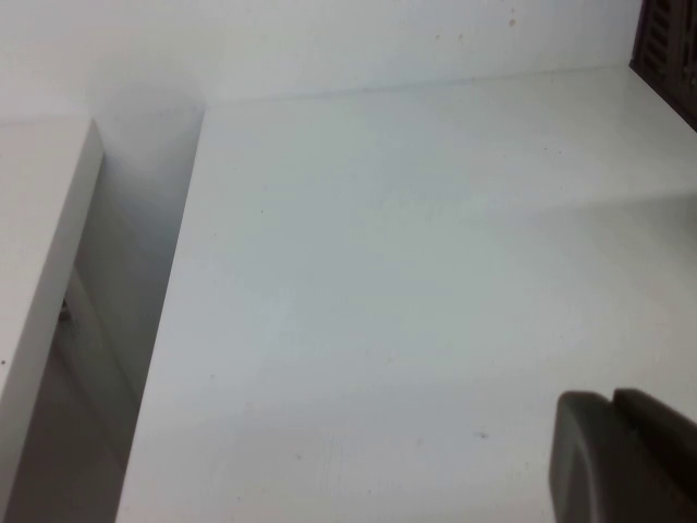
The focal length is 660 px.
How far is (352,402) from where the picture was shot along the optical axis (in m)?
0.320

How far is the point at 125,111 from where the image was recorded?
1.898 feet

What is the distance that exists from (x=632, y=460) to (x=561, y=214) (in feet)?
1.193

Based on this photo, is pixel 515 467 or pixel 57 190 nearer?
pixel 515 467

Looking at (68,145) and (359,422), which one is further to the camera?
(68,145)

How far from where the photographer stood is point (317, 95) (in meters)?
0.585

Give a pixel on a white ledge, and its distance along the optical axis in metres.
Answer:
[45,251], 0.437 metres

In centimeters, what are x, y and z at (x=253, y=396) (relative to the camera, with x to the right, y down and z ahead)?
(-4.5, 6.3, 32.7)

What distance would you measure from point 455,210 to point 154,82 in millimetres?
293

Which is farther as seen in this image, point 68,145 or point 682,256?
point 68,145

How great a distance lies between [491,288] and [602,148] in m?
0.183

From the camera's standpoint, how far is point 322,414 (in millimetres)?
316

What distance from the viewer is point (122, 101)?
57.2 centimetres

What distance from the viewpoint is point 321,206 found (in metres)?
0.455

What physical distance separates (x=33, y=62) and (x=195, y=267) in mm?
270

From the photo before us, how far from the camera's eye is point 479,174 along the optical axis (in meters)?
0.473

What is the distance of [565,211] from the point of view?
431mm

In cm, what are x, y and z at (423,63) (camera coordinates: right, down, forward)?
(6.8, -17.9, 57.4)
